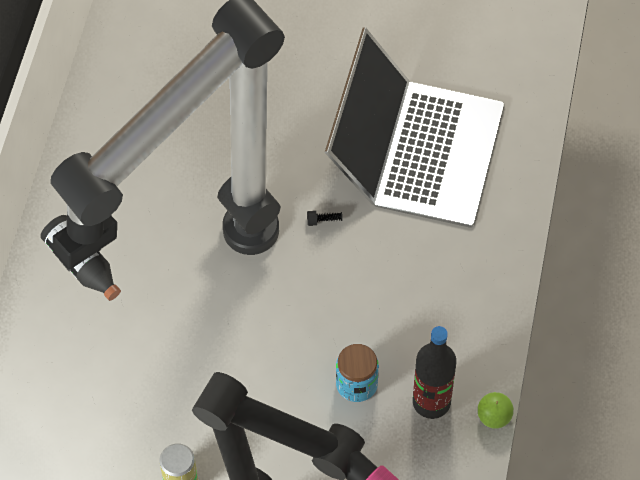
### Between the laptop at (412, 140) and the jar at (357, 373), how far is it? Roughly is fine. Write numbers in words.
sixty-one centimetres

### Please estimate how far the point at (471, 126) lies from the bottle at (434, 376). Roughly is fine. Write numbers in words.
seventy centimetres

### Tell me the distance from the camera to the jar at (357, 373). Roughly is fine. Write numbers in words.
three hundred fifty-nine centimetres

### So how far away from us is the bottle at (434, 376) in this picture? Roughly is fine. Write numbers in words.
three hundred forty-nine centimetres

### Taking 700 centimetres as the threshold, is the can at (178, 463) beyond it from the camera? Write 1 for yes and 0 for no.
0

